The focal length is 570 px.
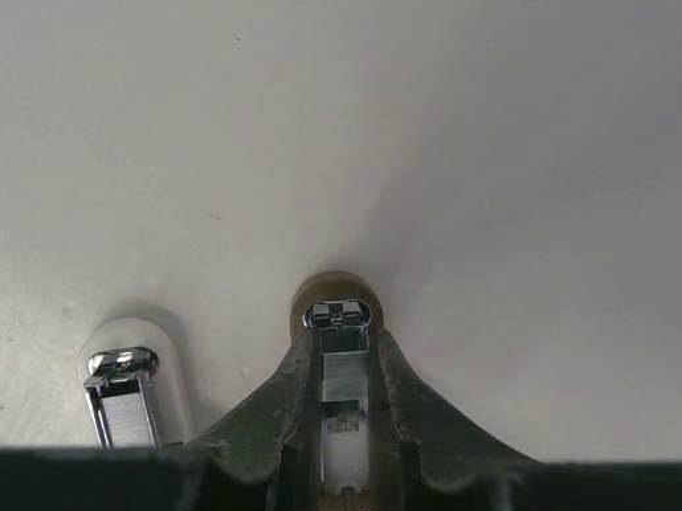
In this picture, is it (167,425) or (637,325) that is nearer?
(167,425)

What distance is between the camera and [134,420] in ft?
0.509

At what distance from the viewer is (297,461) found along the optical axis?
0.230 feet

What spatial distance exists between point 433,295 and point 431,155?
0.138 ft

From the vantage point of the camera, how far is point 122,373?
156mm

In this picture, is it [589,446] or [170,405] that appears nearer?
[170,405]

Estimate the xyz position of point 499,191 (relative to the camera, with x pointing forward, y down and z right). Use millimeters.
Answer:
(166, -19, 47)

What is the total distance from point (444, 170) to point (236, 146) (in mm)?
59

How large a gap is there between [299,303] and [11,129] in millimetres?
88

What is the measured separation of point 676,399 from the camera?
192mm

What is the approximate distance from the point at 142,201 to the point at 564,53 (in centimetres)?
12.4

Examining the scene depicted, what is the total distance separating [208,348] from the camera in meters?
0.170

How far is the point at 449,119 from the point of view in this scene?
16.0 centimetres

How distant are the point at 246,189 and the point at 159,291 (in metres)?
0.039

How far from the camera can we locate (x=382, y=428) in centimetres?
9.1

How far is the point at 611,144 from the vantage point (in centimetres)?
16.6

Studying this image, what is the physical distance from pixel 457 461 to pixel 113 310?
12.5 centimetres

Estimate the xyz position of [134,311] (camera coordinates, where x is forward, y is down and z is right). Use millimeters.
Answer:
(165, 16, -59)

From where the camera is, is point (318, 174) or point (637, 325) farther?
point (637, 325)

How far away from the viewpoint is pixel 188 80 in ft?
0.493

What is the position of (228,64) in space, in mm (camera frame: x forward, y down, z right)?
(150, -50, -29)
